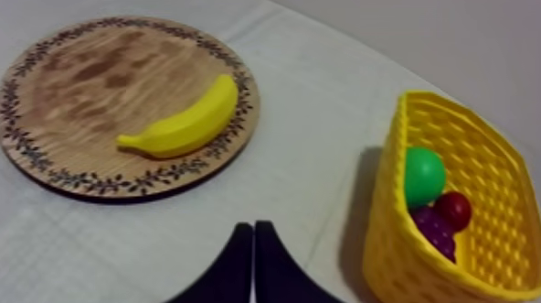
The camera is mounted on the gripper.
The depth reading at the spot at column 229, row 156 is three hundred thirty-one millimetres.
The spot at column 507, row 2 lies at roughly four hundred seventy-two millimetres from the camera.
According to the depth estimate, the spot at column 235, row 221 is three hundred three millimetres from the camera.
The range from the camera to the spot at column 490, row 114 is five hundred eighty-nine millimetres.
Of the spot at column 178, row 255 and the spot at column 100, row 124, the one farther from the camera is the spot at column 100, row 124.
